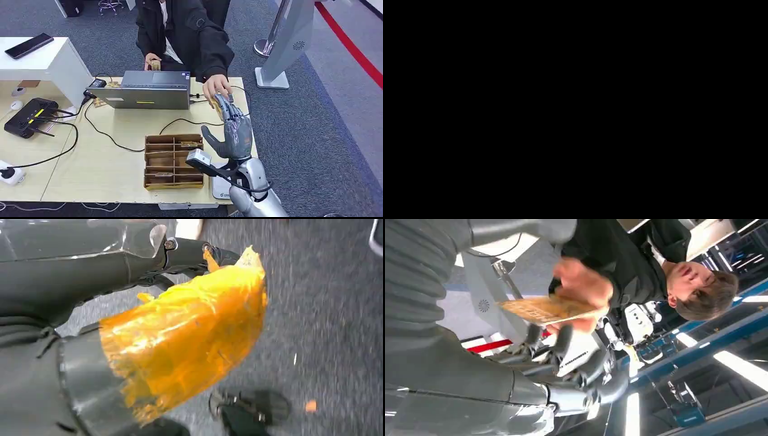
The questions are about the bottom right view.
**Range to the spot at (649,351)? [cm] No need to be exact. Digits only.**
202

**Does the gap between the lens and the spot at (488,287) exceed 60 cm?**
yes

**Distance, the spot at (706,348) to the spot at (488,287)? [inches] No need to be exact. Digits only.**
140

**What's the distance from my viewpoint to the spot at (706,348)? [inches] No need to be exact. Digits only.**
133

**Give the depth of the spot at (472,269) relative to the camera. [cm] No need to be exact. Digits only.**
139

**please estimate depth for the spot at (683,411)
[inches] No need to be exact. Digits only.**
72

